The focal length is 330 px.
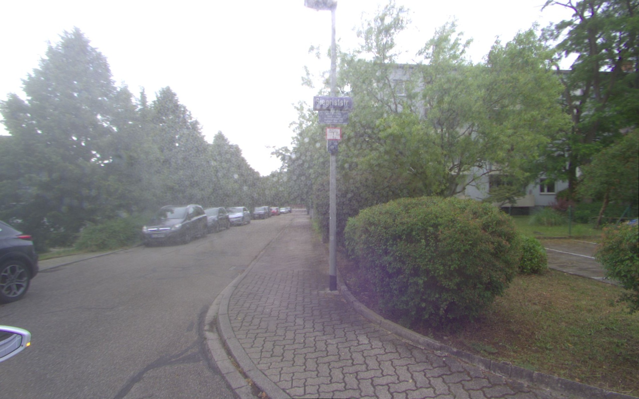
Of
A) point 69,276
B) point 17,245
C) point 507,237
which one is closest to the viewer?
point 507,237

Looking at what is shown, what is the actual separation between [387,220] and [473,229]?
91cm

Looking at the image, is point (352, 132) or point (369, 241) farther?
point (352, 132)

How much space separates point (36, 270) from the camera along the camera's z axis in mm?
5842

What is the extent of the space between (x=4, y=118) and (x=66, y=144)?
3.16 meters

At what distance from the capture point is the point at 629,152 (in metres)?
12.5

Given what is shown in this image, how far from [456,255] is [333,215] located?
3069 mm

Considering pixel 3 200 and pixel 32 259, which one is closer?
pixel 32 259

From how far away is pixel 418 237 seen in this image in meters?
3.42

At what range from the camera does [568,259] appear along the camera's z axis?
8.75 meters

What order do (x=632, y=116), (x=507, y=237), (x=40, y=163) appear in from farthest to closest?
(x=632, y=116) → (x=40, y=163) → (x=507, y=237)

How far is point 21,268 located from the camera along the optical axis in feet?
18.1

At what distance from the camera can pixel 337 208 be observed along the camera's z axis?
5548mm

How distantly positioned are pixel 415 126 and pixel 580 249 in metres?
7.87

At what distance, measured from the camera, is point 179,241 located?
46.8ft

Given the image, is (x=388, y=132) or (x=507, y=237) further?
(x=388, y=132)

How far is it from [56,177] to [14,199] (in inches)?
91.7

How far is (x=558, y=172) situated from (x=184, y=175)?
22287 mm

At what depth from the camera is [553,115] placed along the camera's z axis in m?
7.88

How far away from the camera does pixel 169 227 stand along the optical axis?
12.9 meters

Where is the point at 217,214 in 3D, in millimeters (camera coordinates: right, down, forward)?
(-6105, 496, 19538)

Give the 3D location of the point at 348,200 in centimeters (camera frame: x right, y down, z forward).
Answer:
(54, -9, 631)

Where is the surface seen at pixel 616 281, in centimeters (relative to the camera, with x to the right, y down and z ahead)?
(567, 139, 625)
